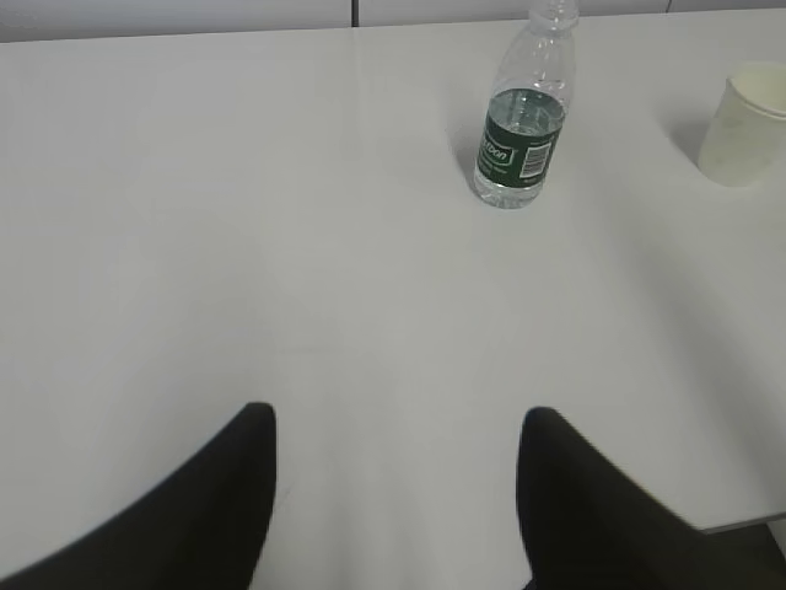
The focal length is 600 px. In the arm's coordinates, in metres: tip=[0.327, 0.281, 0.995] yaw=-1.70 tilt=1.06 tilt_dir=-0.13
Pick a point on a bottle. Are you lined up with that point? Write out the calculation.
Bottle: at (527, 117)
Spot straight below the gripper: below the picture
Offset right in the picture ≈ 0.091 m
Offset up in the picture ≈ 0.316 m
Picture right, in the arm's axes = (cos(yaw), sin(yaw)) = (cos(-1.70), sin(-1.70)) = (-0.129, -0.992)
Picture up, in the arm's axes = (-sin(yaw), cos(yaw)) = (0.992, -0.129)
Move = offset right * picture right + offset up * picture up = 0.091 * (-0.129, -0.992) + 0.316 * (0.992, -0.129) = (0.302, -0.131) m
Target = tip + move = (0.327, 0.281) + (0.302, -0.131) = (0.629, 0.150) m
Length of the move = sqrt(0.302^2 + (-0.131)^2) = 0.329 m
Lined up (within 0.02 m)? 0.329 >= 0.02, so no
